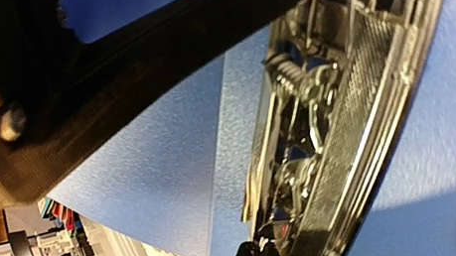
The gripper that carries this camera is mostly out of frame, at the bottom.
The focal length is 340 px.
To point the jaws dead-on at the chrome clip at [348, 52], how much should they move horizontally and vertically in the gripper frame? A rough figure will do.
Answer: The horizontal and vertical correction to target the chrome clip is 2 cm right and 6 cm up.
